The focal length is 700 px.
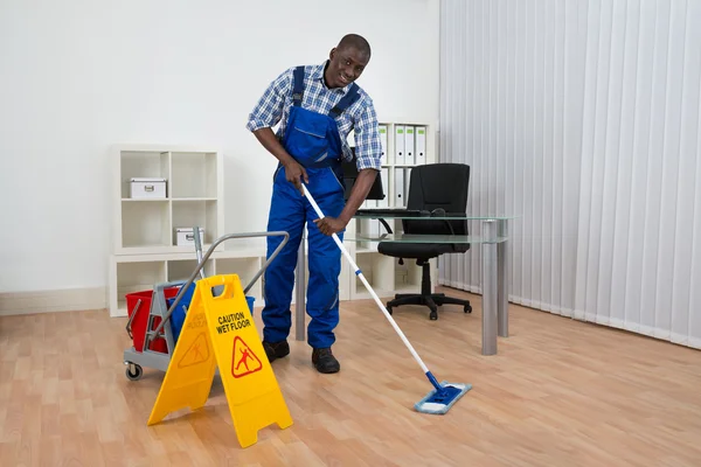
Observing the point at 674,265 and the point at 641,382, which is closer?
the point at 641,382

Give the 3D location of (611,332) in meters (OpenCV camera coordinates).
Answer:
(1.49, 0.56, 4.00)

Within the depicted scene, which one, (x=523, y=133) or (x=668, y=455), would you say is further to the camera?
(x=523, y=133)

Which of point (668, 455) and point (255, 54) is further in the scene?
point (255, 54)

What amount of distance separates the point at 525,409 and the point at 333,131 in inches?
54.7

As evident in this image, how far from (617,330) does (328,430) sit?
2270 millimetres

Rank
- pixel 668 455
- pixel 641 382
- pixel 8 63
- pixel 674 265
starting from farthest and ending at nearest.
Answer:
1. pixel 8 63
2. pixel 674 265
3. pixel 641 382
4. pixel 668 455

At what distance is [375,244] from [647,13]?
230cm

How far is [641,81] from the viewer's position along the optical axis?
382 cm

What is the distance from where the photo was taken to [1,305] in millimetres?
4523

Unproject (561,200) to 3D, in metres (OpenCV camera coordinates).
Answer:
(1.34, -0.21, 4.48)

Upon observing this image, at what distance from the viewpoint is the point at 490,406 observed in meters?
2.66

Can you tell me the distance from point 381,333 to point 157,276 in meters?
1.77

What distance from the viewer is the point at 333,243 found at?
3.16m

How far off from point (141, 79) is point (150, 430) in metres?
3.08

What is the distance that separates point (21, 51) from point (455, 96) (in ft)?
10.3

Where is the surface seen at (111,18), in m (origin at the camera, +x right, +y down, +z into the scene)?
(-1.62, -1.46, 4.75)

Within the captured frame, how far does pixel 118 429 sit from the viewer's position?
2422mm

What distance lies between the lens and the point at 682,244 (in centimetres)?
364

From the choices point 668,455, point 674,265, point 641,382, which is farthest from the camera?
point 674,265

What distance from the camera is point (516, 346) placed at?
3662 millimetres

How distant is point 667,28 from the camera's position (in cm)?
367

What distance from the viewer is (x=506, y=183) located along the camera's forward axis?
4.97 meters
